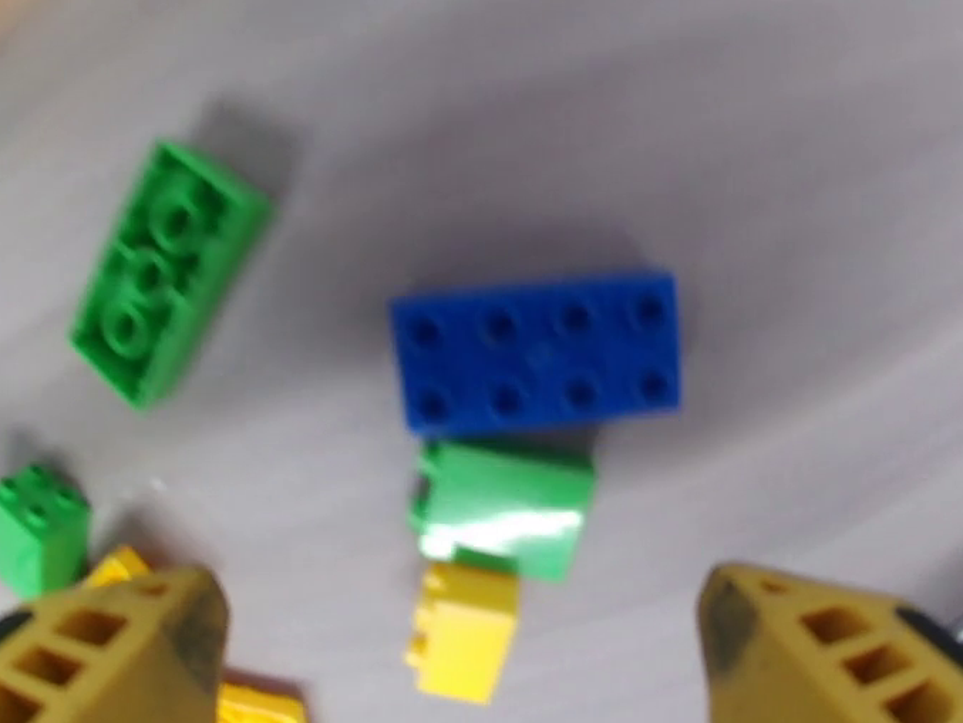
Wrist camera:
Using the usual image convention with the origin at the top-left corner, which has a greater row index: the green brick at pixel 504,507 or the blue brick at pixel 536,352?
the green brick

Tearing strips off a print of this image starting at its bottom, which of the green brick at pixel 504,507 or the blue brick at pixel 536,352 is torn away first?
the green brick

